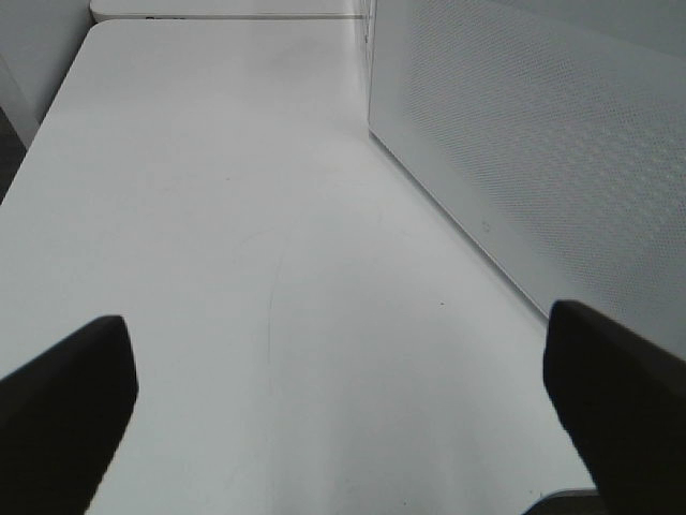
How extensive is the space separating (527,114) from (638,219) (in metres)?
0.094

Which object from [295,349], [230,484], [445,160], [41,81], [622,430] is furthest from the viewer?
[41,81]

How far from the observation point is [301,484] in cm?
34.1

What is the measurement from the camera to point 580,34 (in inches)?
11.35

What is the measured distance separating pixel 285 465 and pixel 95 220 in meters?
0.279

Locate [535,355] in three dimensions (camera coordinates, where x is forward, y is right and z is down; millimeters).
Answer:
(401, 146, 91)

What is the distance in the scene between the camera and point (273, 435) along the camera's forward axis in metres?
0.360

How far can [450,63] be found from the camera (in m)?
0.392

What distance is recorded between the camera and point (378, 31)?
464mm

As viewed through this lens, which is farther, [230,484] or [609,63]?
[230,484]

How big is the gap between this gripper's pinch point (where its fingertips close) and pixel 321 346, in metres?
0.288

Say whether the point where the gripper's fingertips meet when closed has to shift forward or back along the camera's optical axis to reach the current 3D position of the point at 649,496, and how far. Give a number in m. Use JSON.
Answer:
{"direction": "back", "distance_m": 0.035}

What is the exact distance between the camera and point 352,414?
370 millimetres

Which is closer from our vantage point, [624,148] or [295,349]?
[624,148]

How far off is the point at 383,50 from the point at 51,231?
1.091ft

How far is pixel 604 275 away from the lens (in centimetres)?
33.7

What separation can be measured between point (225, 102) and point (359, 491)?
423 mm

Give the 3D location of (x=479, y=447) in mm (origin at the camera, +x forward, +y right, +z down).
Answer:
(357, 93, 143)

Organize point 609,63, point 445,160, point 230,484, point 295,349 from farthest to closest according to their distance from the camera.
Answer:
point 445,160
point 295,349
point 230,484
point 609,63

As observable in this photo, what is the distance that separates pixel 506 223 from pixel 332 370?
173 mm

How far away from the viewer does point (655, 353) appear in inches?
3.68

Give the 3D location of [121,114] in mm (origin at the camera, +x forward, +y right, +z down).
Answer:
(575, -237, -129)

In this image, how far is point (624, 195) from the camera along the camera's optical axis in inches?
11.88

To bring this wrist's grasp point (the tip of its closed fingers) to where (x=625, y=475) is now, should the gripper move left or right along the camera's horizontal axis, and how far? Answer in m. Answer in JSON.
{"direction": "right", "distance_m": 0.050}

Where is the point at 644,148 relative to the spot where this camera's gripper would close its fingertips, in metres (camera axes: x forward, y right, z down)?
(0.159, 0.159, -0.077)

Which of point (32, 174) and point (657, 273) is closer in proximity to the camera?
point (657, 273)

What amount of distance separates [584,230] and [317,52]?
429 millimetres
